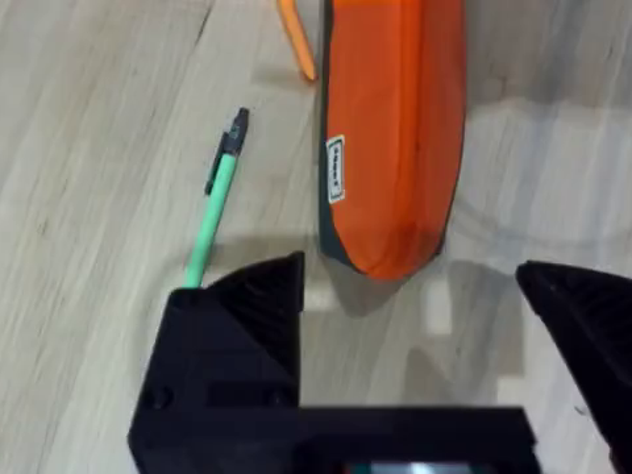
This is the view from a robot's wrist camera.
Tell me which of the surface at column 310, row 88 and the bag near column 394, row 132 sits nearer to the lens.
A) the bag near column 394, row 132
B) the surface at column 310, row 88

A) the bag near column 394, row 132

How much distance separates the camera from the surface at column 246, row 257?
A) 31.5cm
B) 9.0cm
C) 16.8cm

A) 31.5cm

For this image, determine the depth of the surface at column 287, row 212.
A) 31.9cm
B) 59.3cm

A) 31.9cm

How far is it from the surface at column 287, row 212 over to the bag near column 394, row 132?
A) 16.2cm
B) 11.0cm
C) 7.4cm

B) 11.0cm

